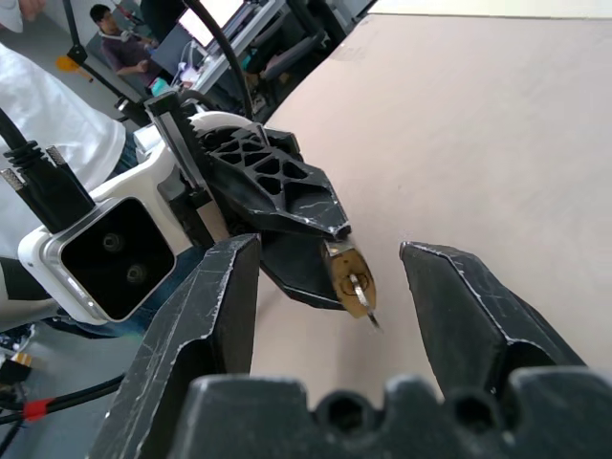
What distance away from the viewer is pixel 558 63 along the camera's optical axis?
0.273m

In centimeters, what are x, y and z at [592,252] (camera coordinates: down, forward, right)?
(1.2, 18.3, 14.4)

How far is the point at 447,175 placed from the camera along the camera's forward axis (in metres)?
0.283

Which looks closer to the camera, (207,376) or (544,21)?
(207,376)

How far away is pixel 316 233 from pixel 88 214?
0.094 m

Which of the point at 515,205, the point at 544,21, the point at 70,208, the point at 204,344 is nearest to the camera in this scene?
the point at 204,344

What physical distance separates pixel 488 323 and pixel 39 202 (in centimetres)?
14.2

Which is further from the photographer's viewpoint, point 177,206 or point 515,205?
point 515,205

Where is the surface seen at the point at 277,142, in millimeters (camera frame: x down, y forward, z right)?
(-37, 159, -9)

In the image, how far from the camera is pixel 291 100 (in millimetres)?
690

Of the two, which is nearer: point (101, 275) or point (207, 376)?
point (207, 376)

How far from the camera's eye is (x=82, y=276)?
134mm

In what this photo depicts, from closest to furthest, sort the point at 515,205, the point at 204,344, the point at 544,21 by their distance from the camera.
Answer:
the point at 204,344
the point at 515,205
the point at 544,21

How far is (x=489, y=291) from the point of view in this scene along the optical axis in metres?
0.070

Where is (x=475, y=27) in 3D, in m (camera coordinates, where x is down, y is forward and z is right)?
(-0.209, 0.385, 0.182)

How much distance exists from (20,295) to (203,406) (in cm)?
32.3

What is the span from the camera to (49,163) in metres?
0.131

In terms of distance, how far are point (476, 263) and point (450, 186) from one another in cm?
21.2

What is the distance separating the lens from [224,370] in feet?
0.213

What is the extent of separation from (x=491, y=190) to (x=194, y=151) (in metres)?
0.198

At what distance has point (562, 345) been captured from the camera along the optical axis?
0.209 feet

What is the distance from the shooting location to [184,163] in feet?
0.456

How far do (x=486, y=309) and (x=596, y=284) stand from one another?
0.496 feet
